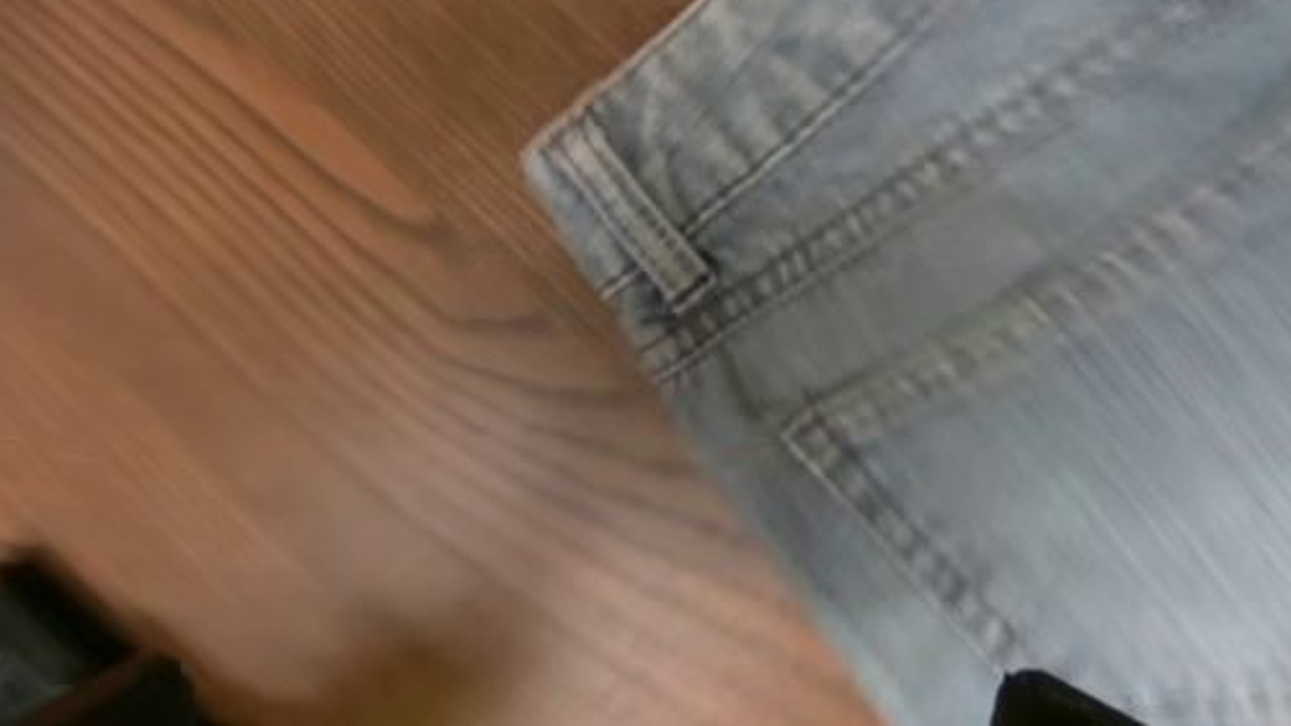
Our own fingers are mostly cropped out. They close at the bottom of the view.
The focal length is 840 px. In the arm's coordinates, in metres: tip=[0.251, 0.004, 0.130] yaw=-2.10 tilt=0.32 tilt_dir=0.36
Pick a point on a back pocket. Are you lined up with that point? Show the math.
Back pocket: at (1137, 432)
Spot straight below the gripper: (723, 412)
Gap right in the picture ≈ 0.098 m
Gap up in the picture ≈ 0.003 m
Picture right, in the arm's axes = (cos(yaw), sin(yaw)) = (cos(-2.10), sin(-2.10)) = (-0.505, -0.863)
Picture up, in the arm's axes = (-sin(yaw), cos(yaw)) = (0.863, -0.505)
Move = gap right * picture right + gap up * picture up = 0.098 * (-0.505, -0.863) + 0.003 * (0.863, -0.505) = (-0.047, -0.086) m
Target = tip + move = (0.251, 0.004) + (-0.047, -0.086) = (0.204, -0.082) m
Length of the move = sqrt((-0.047)^2 + (-0.086)^2) = 0.098 m
Lined up (within 0.02 m)? 0.098 >= 0.02, so no
